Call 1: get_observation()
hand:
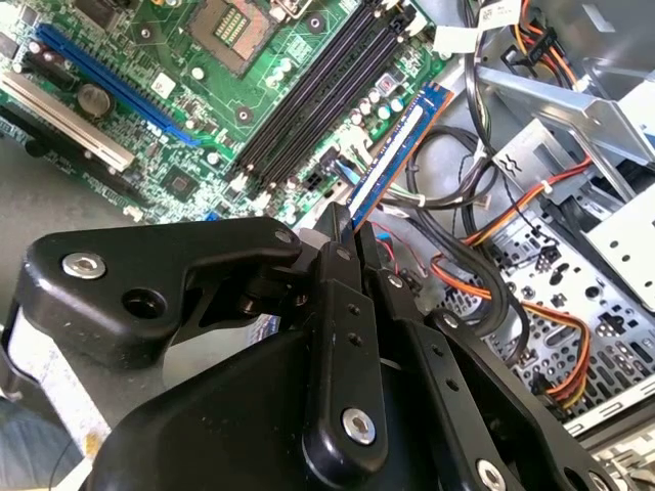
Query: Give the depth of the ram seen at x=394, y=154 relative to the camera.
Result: Around 16.4 cm.
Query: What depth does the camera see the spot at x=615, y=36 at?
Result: Depth: 20.6 cm.
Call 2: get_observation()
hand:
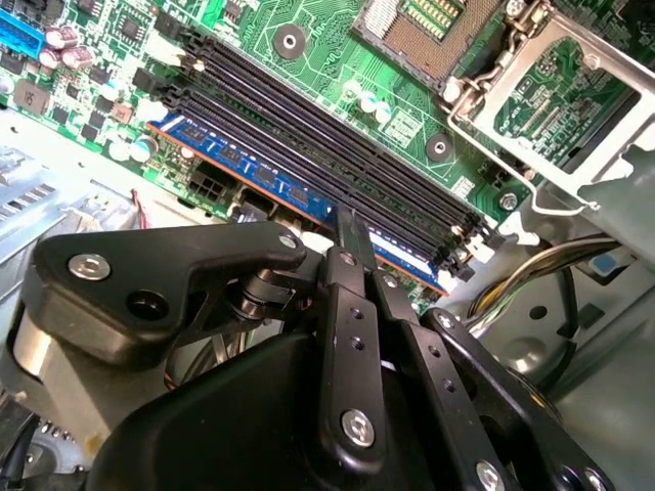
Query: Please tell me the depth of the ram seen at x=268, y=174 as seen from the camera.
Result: Roughly 16.4 cm from the viewpoint.
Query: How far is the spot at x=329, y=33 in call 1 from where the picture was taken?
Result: Somewhere near 25.3 cm.
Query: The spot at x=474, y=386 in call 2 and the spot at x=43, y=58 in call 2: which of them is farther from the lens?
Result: The spot at x=43, y=58 in call 2 is the farther one.
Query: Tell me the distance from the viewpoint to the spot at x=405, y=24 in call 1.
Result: Roughly 24.0 cm.
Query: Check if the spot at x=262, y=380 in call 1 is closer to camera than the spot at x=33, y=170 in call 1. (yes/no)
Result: yes
